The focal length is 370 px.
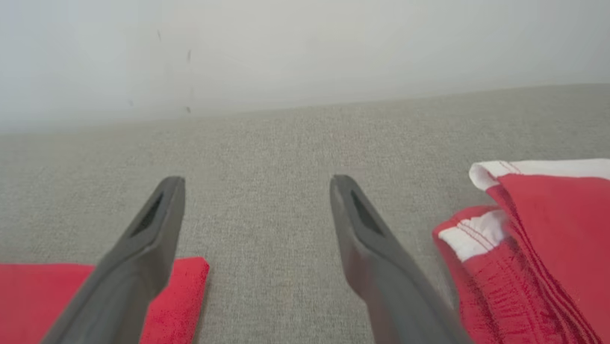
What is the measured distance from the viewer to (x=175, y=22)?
0.45m

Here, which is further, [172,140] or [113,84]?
[113,84]

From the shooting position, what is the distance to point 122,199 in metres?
0.29

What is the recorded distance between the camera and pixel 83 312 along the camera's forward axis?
0.06 m

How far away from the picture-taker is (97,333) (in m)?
0.06

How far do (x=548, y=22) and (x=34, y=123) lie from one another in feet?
2.51

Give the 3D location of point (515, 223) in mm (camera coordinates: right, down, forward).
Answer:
(100, 24, 187)

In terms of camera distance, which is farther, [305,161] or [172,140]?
[172,140]

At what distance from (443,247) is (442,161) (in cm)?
10.1

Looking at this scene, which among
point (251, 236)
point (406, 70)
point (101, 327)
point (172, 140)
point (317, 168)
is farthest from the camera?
point (406, 70)

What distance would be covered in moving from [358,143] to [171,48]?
0.31 m

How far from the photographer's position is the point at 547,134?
31.9 cm

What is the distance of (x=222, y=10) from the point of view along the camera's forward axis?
443mm

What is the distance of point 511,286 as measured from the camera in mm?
183

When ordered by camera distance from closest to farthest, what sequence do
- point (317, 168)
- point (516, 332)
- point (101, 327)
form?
point (101, 327) → point (516, 332) → point (317, 168)

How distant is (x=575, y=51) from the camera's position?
1.625ft

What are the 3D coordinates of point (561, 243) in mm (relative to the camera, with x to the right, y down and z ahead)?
(117, 33, 181)

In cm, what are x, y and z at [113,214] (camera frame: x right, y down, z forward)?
(-14.9, 3.3, 27.4)

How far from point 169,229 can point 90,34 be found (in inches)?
19.51

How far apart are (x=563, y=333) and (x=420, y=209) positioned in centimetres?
11.0

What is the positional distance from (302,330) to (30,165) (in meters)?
0.31

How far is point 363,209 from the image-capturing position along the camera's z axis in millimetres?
92

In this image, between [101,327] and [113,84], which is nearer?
[101,327]
